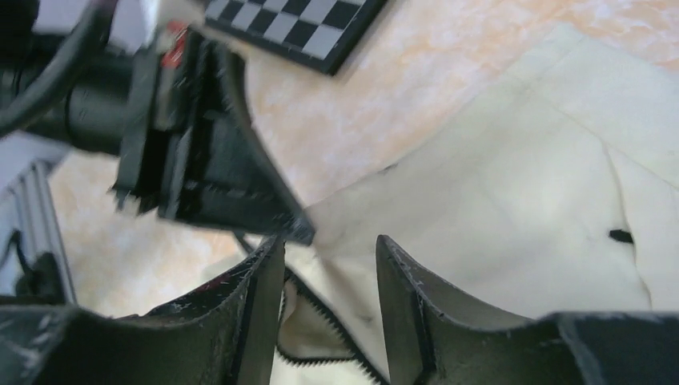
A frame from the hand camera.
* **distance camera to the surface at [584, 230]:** 22.6 cm
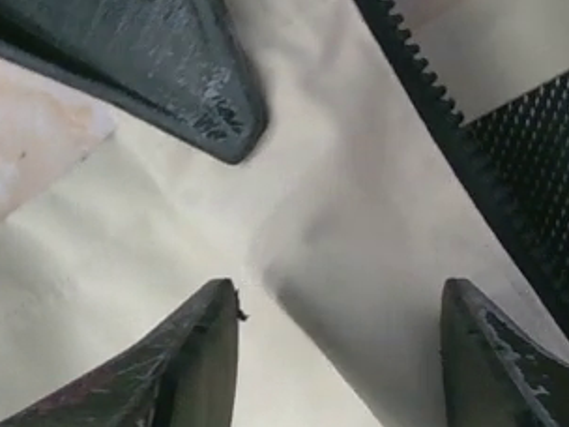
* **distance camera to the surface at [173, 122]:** 15.7 cm
